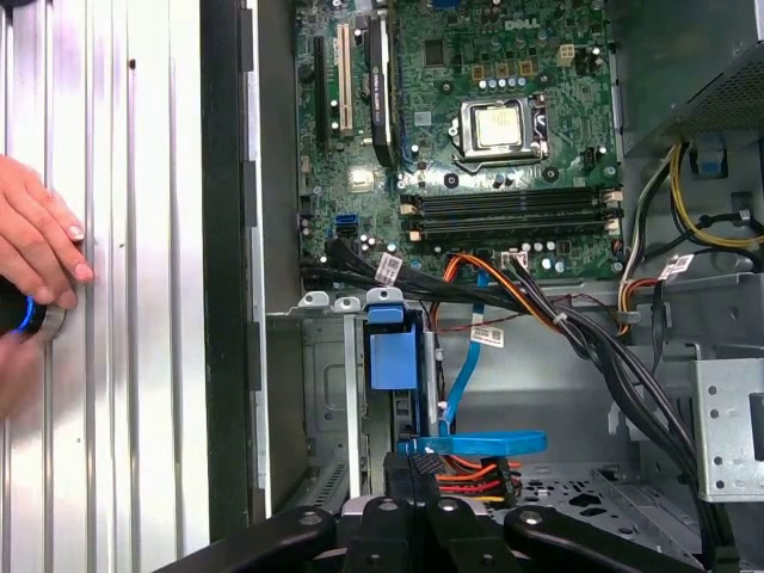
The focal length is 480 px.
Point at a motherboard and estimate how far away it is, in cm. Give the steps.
Location: (455, 124)
Opposite edges: (299, 139), (614, 139)
Size in the image = 614 - 299 = 315 px
Physical size ≈ 24.6 cm
Distance from the camera = focal length · physical size / size in the image = 480 · 24.6 / 315 = 37.5 cm
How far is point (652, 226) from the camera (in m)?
0.356
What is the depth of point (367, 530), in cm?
10.2
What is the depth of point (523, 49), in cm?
36.9
